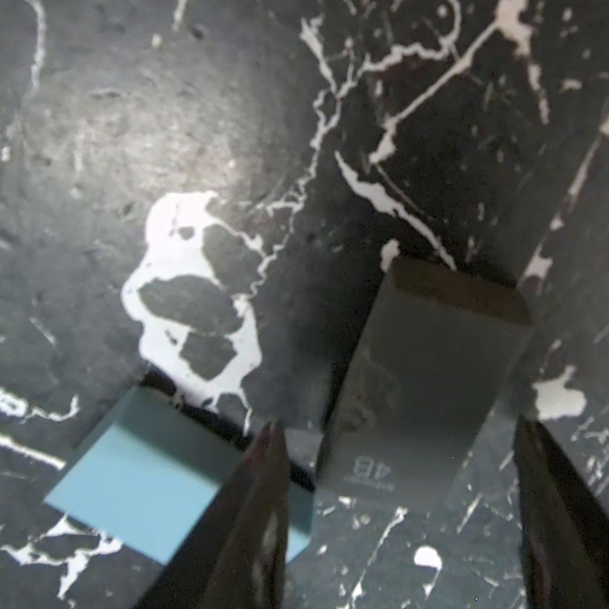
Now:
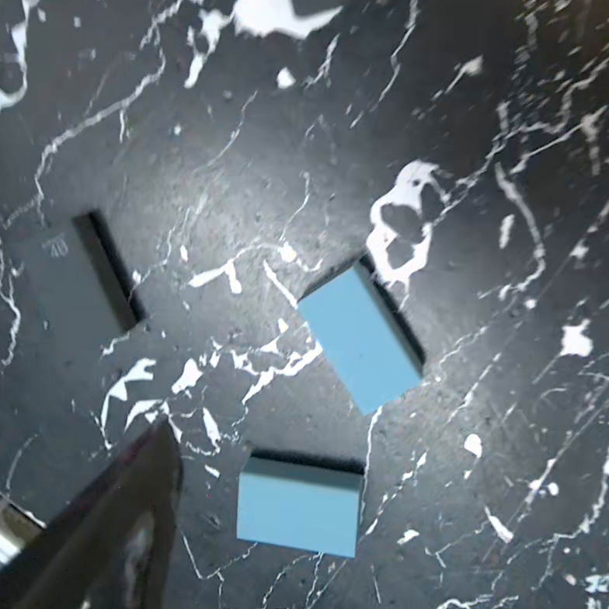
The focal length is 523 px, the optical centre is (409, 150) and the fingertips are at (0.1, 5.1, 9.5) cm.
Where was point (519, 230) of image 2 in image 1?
[413, 263]
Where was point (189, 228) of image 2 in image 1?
out of view
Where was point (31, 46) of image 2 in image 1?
out of view
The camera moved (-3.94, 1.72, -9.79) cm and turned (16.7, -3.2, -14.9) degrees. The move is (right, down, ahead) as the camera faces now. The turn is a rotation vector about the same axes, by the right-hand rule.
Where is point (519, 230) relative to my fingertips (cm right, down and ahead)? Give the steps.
Same point in image 1: (413, 263)
Lens distortion: small
Without the rotation = (413, 263) rotated by (-16.7, 3.2, 14.9) degrees = (390, 438)
Shift in y = 438 - 230 = 208 px
Pixels from centre = 438 - 150 = 288 px
Depth = (focal length * move down - pixels from centre * move ahead) / shift = (523 * 1.72 - 288 * (-9.79)) / 208 = (899.56 - (-2819.52)) / 208 = 3719.08 / 208 = 17.9 cm
Right of the camera = (x - centre x) * depth / focal length = (519 - 409) * 17.9 / 523 = 3.8 cm
Down from the camera = (y - centre y) * depth / focal length = (230 - 150) * 17.9 / 523 = 2.7 cm
Offset = (right, down, depth) - fingertips = (3.8, 2.7, 17.9) - (0.1, 5.1, 9.5) = (3.7, -2.4, 8.4) cm
Is that point where the fingertips would close? no
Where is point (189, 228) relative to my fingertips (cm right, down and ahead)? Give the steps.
Same point in image 1: out of view, so can't triangulate
Estimated depth ~ 18.9 cm
Right of the camera ~ -7.9 cm
Down from the camera ~ 2.6 cm
Offset = (right, down, depth) - fingertips = (-7.9, 2.6, 18.9) - (0.1, 5.1, 9.5) = (-8.0, -2.5, 9.4) cm
Is that point where the fingertips would close? no
